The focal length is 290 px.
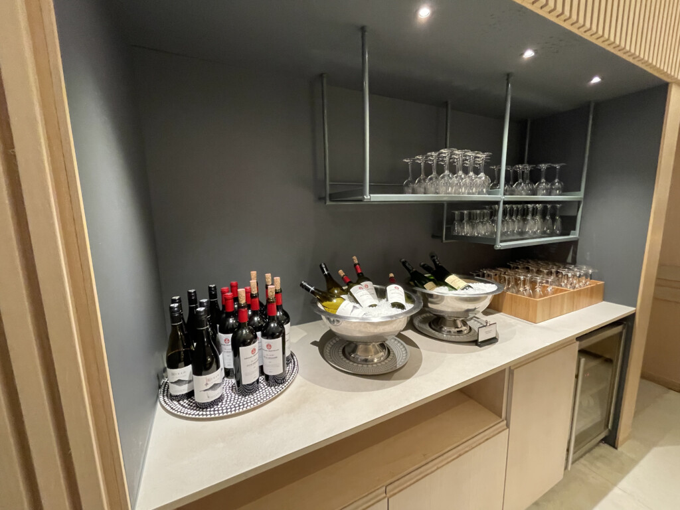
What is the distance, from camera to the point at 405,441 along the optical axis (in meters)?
1.12

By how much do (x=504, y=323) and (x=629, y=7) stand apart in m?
1.36

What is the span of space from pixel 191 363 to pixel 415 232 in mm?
1326

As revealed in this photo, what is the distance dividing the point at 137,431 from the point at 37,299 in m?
0.41

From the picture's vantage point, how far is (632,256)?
5.30 ft

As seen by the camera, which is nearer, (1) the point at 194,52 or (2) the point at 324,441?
(2) the point at 324,441

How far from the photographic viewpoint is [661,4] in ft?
4.04

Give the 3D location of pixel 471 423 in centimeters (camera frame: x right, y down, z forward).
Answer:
(54, 69, 120)

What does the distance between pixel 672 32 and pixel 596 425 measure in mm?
2082

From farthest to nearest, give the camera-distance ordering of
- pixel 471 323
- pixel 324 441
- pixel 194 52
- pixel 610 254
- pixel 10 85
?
1. pixel 610 254
2. pixel 471 323
3. pixel 194 52
4. pixel 324 441
5. pixel 10 85

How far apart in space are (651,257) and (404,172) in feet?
4.64

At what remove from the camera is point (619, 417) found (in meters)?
1.78

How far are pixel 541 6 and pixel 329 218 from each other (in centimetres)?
106

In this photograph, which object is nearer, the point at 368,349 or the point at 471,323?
the point at 368,349

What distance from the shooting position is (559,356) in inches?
51.9

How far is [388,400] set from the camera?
0.93m

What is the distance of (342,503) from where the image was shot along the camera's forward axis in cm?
87

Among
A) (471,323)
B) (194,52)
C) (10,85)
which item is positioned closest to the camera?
(10,85)

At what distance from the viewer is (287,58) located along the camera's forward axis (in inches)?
45.0

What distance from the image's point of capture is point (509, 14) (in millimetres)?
910

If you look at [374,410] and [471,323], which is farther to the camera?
[471,323]

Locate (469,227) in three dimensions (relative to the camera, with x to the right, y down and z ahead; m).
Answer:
(0.73, -0.16, 1.65)

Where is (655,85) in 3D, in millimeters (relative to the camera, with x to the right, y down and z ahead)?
(1587, -851, 1472)
